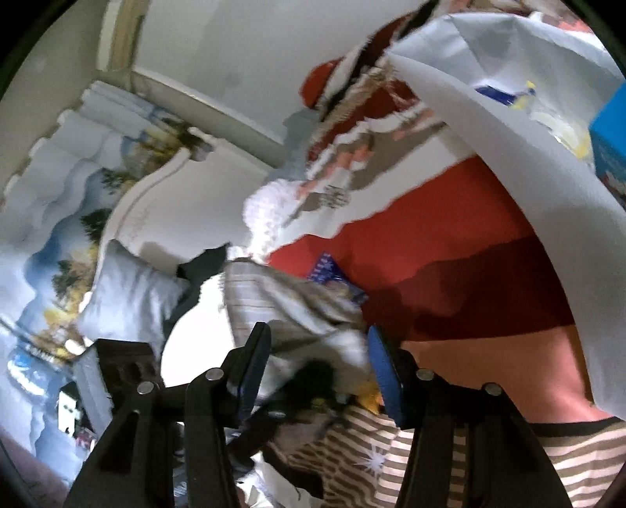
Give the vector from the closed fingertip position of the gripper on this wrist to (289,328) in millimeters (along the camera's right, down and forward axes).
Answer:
(-18, 1, 12)

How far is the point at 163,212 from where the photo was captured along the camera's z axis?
0.99m

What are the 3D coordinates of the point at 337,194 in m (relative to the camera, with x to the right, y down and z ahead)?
(0.036, -0.138, 0.442)

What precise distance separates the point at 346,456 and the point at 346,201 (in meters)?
0.38

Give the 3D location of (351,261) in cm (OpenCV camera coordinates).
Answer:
(4.1, -0.7, 30.0)

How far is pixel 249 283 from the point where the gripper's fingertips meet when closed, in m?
0.06

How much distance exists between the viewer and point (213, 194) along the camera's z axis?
1.19 m

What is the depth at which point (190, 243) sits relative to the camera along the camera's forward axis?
1043mm

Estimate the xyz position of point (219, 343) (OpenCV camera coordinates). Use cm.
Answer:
(-23.5, 18.2, 51.8)

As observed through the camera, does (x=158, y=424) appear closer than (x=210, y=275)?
Yes

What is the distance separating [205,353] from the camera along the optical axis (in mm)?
546

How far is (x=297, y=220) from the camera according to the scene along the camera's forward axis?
0.49 m

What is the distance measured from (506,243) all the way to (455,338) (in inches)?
3.26

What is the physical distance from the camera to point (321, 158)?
1.951ft

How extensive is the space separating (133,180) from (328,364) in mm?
1381

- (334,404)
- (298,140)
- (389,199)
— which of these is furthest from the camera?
(298,140)

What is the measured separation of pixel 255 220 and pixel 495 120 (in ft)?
2.52

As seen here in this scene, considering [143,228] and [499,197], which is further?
[143,228]

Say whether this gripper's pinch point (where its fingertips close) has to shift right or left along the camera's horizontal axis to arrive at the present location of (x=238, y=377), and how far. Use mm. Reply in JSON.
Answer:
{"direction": "left", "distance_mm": 29}

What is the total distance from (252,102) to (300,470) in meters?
1.52

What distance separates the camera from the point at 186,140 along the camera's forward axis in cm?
115.1

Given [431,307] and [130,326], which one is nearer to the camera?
[431,307]

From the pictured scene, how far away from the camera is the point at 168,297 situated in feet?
2.33

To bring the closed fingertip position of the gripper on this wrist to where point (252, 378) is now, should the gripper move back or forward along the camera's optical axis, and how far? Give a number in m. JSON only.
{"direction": "back", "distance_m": 0.047}

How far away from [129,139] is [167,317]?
1.13 meters

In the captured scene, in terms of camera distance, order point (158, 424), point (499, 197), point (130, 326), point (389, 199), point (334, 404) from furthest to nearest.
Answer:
point (130, 326)
point (389, 199)
point (499, 197)
point (334, 404)
point (158, 424)

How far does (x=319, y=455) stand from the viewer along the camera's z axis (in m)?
0.23
